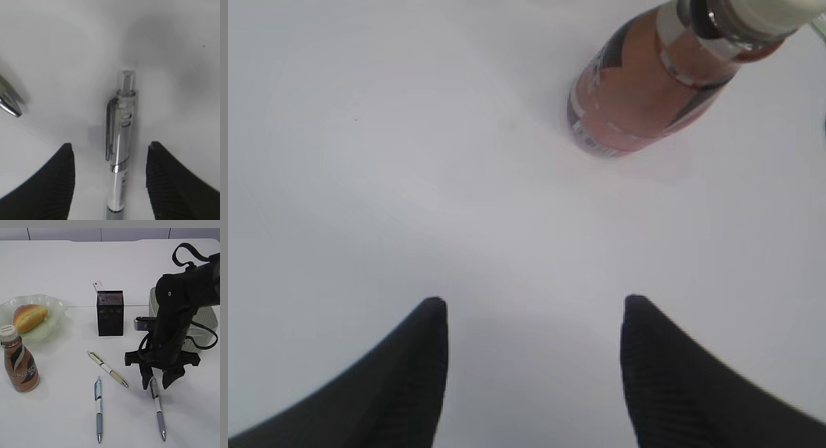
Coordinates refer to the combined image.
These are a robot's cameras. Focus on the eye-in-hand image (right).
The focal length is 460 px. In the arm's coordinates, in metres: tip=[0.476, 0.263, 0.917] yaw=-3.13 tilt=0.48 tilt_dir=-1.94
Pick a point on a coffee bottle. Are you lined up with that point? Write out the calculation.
Coffee bottle: pixel (648, 84)
Going straight down, the gripper lands at: (483, 282)
Gap right in the picture ~ 0.058 m
Gap up in the picture ~ 0.088 m
Picture right, in the arm's axes = (cos(yaw), sin(yaw)) = (cos(-3.13), sin(-3.13)) = (-1.000, -0.012)
Picture up, in the arm's axes = (-sin(yaw), cos(yaw)) = (0.012, -1.000)
Move = gap right * picture right + gap up * picture up = 0.058 * (-1.000, -0.012) + 0.088 * (0.012, -1.000) = (-0.057, -0.089) m
Goal = tip + move = (0.476, 0.263) + (-0.057, -0.089) = (0.419, 0.174) m
Length of the move = sqrt((-0.057)**2 + (-0.089)**2) = 0.106 m
Lined up (within 0.02 m)? 0.106 >= 0.02, so no
